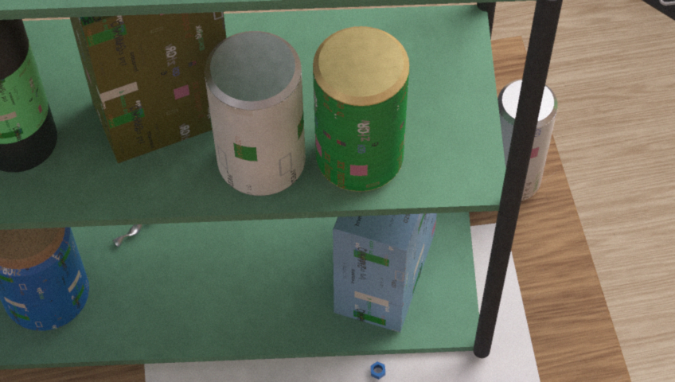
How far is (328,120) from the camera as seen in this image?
3.284ft

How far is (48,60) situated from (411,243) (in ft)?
1.071

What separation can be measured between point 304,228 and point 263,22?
0.841 ft

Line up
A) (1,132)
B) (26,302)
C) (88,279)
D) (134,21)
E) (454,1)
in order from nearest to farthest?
1. (454,1)
2. (134,21)
3. (1,132)
4. (26,302)
5. (88,279)

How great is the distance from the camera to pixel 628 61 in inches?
95.67

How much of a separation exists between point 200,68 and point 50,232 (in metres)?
0.246

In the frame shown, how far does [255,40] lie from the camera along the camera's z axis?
99.1 centimetres

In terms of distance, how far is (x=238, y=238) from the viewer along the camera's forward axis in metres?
1.337

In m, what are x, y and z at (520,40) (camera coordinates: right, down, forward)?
(0.186, -0.152, 1.463)

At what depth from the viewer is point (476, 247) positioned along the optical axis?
1341 millimetres

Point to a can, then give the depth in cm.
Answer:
(360, 107), 97.1 cm

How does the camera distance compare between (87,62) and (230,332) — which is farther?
(230,332)

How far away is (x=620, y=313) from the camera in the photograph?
2189mm

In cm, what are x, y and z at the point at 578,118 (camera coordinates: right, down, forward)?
(39.6, -11.9, 237.1)

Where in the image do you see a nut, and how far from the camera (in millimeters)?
[376, 366], 1276 millimeters

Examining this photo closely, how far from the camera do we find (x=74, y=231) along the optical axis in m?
1.342

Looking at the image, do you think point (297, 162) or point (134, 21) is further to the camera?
point (297, 162)

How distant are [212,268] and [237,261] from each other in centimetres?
2.4

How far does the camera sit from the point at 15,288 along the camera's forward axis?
1.214 meters
